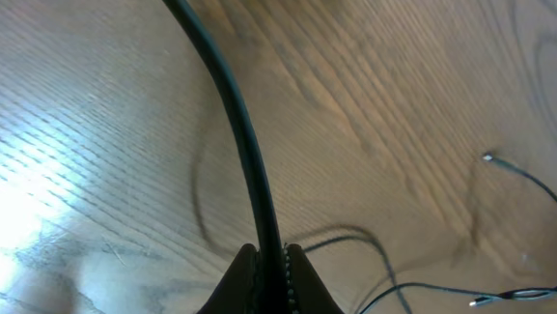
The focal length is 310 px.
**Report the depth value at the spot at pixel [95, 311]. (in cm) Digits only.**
25.5

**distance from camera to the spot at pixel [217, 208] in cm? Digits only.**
27.3

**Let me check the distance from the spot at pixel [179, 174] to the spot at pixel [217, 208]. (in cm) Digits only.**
4.6

